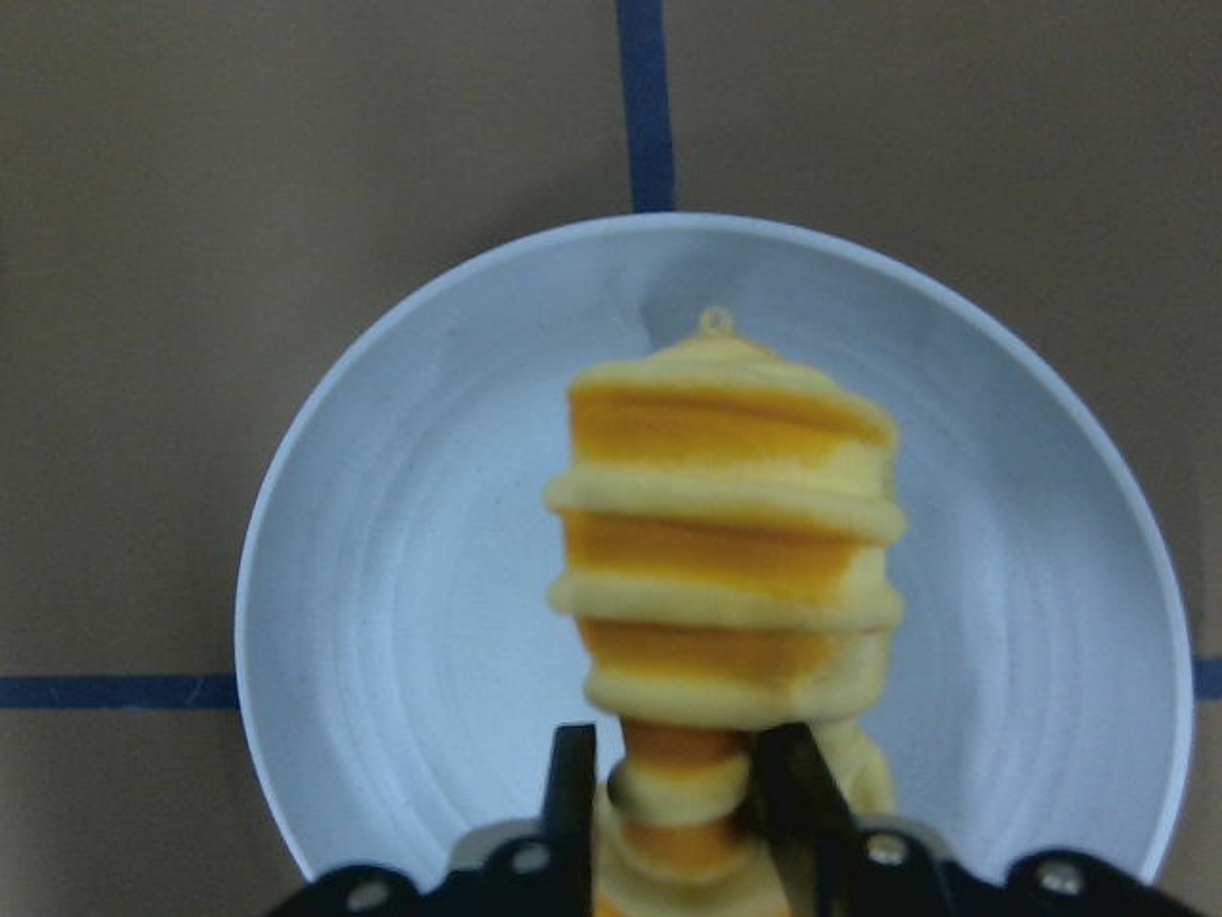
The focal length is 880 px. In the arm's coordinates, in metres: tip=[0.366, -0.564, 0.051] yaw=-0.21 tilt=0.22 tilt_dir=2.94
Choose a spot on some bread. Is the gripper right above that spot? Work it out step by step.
Bread: at (724, 533)
Spot straight below the gripper: (682, 784)
Offset right in the image ≈ 0.007 m
Offset up in the image ≈ 0.045 m
Image right, in the arm's axes = (cos(yaw), sin(yaw)) = (cos(-0.21), sin(-0.21)) = (0.978, -0.208)
Image up, in the arm's axes = (-sin(yaw), cos(yaw)) = (0.208, 0.978)
Move = offset right * image right + offset up * image up = 0.007 * (0.978, -0.208) + 0.045 * (0.208, 0.978) = (0.016, 0.043) m
Goal = tip + move = (0.366, -0.564) + (0.016, 0.043) = (0.382, -0.521) m
Distance to move = sqrt(0.016^2 + 0.043^2) = 0.046 m
Lined up (within 0.02 m)? 0.046 >= 0.02, so no
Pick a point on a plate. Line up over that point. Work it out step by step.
Plate: at (422, 575)
Spot straight below the gripper: (682, 784)
Offset right in the image ≈ -0.075 m
Offset up in the image ≈ 0.024 m
Image right, in the arm's axes = (cos(yaw), sin(yaw)) = (cos(-0.21), sin(-0.21)) = (0.978, -0.208)
Image up, in the arm's axes = (-sin(yaw), cos(yaw)) = (0.208, 0.978)
Move = offset right * image right + offset up * image up = -0.075 * (0.978, -0.208) + 0.024 * (0.208, 0.978) = (-0.068, 0.039) m
Goal = tip + move = (0.366, -0.564) + (-0.068, 0.039) = (0.298, -0.525) m
Distance to move = sqrt((-0.068)^2 + 0.039^2) = 0.078 m
Already lined up (within 0.02 m)? 0.078 >= 0.02, so no
